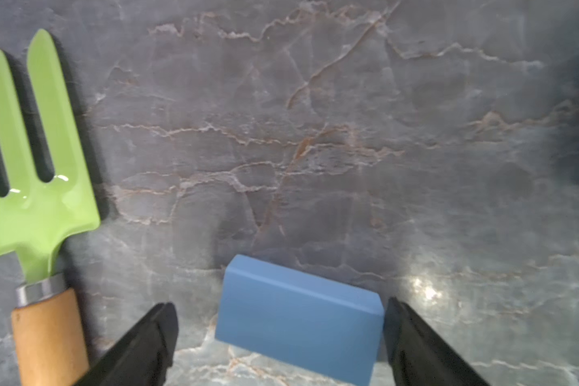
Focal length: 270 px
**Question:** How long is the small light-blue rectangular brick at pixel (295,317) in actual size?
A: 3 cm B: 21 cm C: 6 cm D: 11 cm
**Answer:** C

